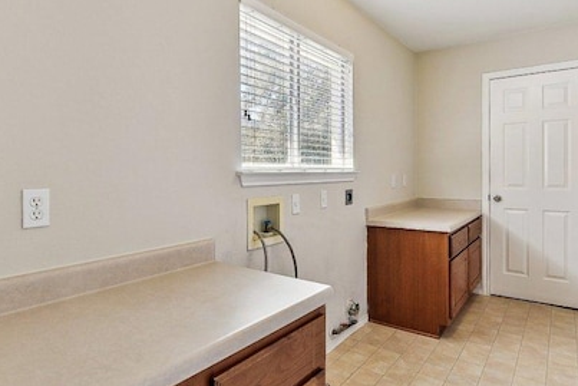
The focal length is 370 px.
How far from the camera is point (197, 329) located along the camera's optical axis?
0.94 metres

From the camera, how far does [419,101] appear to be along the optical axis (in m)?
3.80

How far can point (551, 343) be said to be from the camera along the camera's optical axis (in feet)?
8.52

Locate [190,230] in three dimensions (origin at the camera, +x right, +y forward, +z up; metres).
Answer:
(-0.40, 1.53, -0.14)

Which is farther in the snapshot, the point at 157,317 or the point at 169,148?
the point at 169,148

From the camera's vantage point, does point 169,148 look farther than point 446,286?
No

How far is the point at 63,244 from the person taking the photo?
1154 mm

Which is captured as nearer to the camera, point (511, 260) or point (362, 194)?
point (362, 194)

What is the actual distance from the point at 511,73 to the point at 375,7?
4.97 feet

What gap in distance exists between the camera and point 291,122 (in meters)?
2.07

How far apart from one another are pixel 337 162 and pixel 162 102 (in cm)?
137

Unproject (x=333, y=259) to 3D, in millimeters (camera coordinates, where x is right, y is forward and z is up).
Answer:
(290, 2464, -420)

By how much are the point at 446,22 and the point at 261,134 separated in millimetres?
2108

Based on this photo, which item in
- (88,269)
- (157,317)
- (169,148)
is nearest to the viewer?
(157,317)

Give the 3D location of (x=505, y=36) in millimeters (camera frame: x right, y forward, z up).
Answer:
(1972, 3286, 1431)

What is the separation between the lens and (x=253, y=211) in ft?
6.00

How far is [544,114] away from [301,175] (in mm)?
2468

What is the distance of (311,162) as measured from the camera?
2257 mm

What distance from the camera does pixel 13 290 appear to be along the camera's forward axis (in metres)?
1.04

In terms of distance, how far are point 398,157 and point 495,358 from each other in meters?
1.72

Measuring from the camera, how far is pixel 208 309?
1068 mm

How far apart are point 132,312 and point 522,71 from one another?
3.61m

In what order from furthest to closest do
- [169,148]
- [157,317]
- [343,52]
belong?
[343,52] > [169,148] > [157,317]
